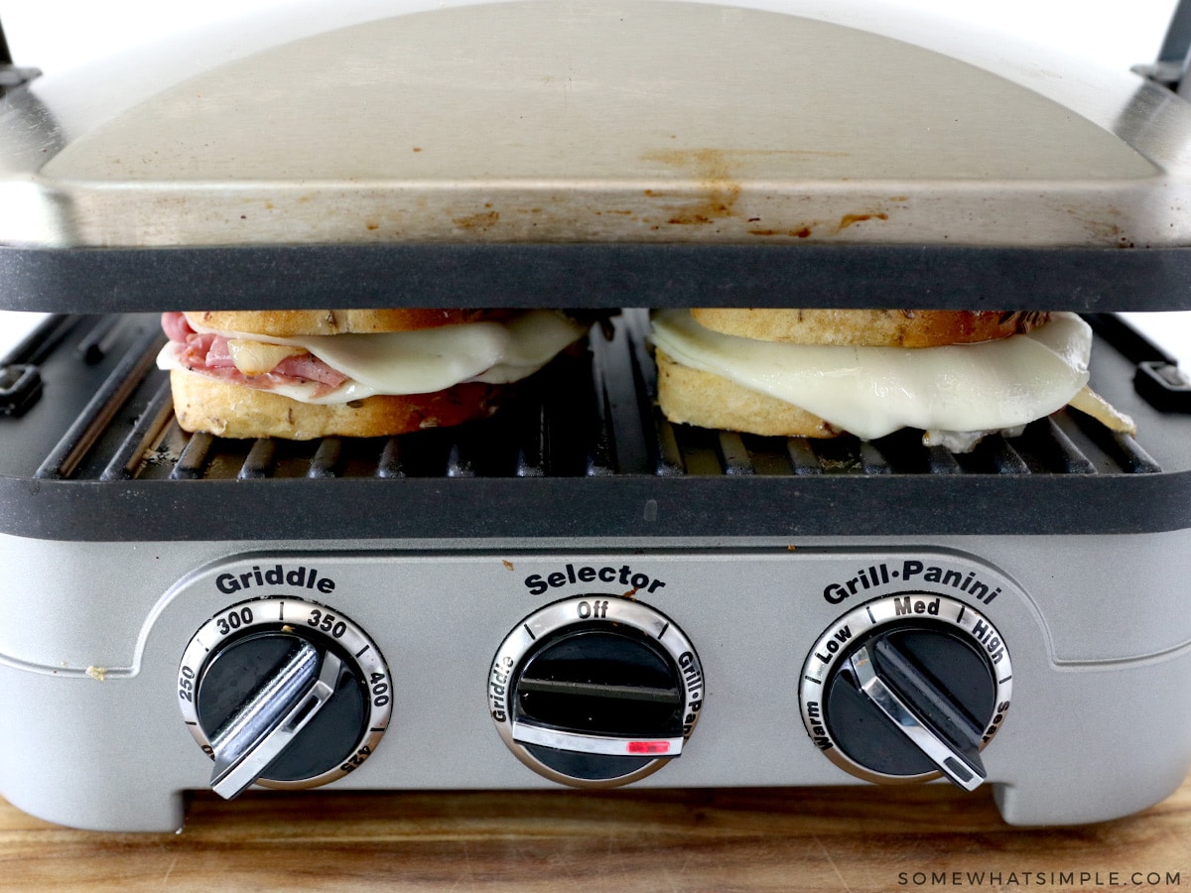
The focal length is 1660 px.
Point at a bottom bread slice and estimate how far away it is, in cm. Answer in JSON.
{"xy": [322, 417], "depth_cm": 43.1}
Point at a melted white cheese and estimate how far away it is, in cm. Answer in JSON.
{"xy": [899, 377], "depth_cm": 42.4}
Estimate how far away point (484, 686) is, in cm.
43.5
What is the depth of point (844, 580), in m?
0.42
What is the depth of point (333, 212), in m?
0.38
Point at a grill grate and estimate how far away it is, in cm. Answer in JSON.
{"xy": [552, 437], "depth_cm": 43.7}
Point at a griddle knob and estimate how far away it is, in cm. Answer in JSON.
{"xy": [284, 695], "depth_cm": 41.4}
